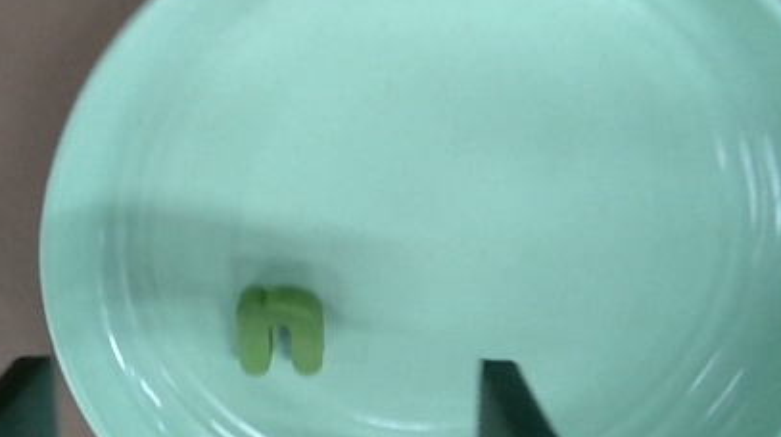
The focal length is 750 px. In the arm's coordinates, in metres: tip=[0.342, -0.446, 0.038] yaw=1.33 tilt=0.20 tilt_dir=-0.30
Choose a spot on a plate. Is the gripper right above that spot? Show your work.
Plate: at (283, 328)
Spot straight below the gripper: (276, 314)
Error right in the picture: about 0.000 m
Error up in the picture: about -0.009 m
Picture right, in the arm's axes = (cos(yaw), sin(yaw)) = (cos(1.33), sin(1.33)) = (0.238, 0.971)
Picture up, in the arm's axes = (-sin(yaw), cos(yaw)) = (-0.971, 0.238)
Move = error right * picture right + error up * picture up = 0.000 * (0.238, 0.971) + (-0.009) * (-0.971, 0.238) = (0.009, -0.002) m
New position = tip + move = (0.342, -0.446) + (0.009, -0.002) = (0.351, -0.448) m
Distance to move = sqrt(0.009^2 + (-0.002)^2) = 0.009 m
Lined up (within 0.02 m)? 0.009 < 0.02, so yes
